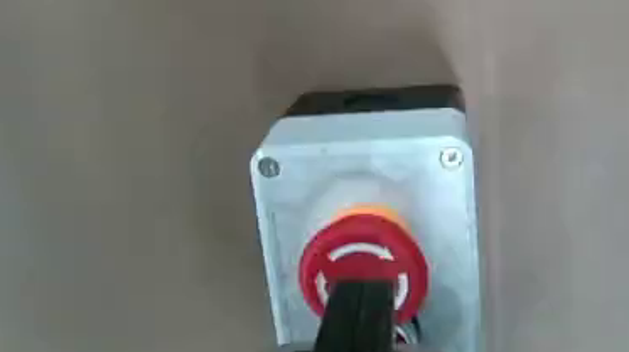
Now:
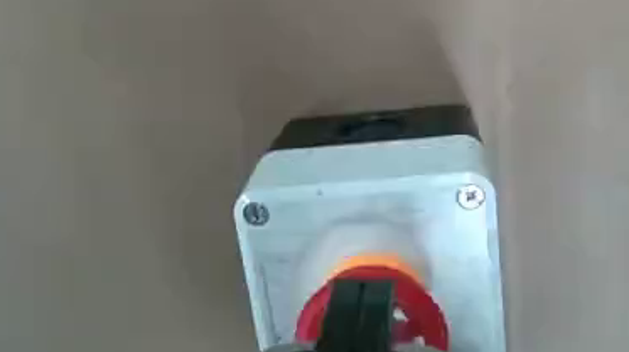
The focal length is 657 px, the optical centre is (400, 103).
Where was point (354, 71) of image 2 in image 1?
[358, 52]
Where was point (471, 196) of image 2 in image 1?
[452, 157]
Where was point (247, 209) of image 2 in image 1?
[261, 163]
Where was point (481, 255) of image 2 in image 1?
[460, 208]
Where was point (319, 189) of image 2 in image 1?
[324, 148]
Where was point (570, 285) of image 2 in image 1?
[546, 249]
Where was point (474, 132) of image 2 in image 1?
[461, 107]
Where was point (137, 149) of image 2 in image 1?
[166, 116]
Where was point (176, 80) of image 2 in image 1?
[201, 56]
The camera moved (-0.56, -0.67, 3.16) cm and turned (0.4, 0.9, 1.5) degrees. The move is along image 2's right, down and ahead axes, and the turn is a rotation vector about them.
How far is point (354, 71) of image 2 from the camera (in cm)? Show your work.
Match in image 1: (358, 52)
Lens distortion: small
With the camera's turn undone = (358, 52) rotated by (-0.4, -0.9, -1.5) degrees = (346, 58)
Shift in y = 58 − 71 = -13 px
Pixels from centre = 58 − 103 = -45 px
Depth = (focal length × move down − pixels from centre × move ahead) ÷ shift = (657 × (-0.67) − (-45) × 3.16) ÷ (-13) = (-440.19 − (-142.2)) ÷ (-13) = -297.99 ÷ (-13) = 22.9 cm
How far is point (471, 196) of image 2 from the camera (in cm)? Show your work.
Match in image 1: (452, 157)
Lens distortion: small
With the camera's turn undone = (452, 157) rotated by (-0.4, -0.9, -1.5) degrees = (443, 160)
Shift in y = 160 − 196 = -36 px
Pixels from centre = 160 − 103 = 57 px
Depth = (focal length × move down − pixels from centre × move ahead) ÷ shift = (657 × (-0.67) − 57 × 3.16) ÷ (-36) = (-440.19 − 180.12) ÷ (-36) = -620.31 ÷ (-36) = 17.2 cm
